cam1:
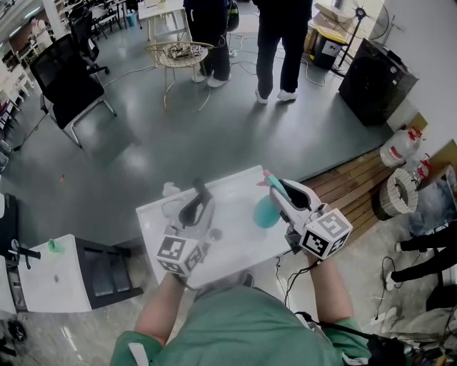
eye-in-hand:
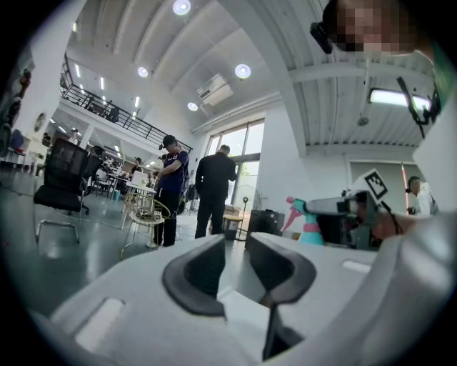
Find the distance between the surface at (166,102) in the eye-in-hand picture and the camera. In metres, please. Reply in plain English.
It's roughly 4.69 metres from the lens.
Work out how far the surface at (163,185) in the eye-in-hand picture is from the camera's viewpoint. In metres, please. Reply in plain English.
Depth: 1.32 metres.
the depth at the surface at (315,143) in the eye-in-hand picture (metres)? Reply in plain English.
Depth: 2.32 metres.
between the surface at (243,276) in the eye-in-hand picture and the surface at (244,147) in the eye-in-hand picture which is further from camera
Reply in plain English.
The surface at (244,147) in the eye-in-hand picture is further away.
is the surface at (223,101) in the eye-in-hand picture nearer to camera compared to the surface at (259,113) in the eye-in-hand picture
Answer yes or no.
No
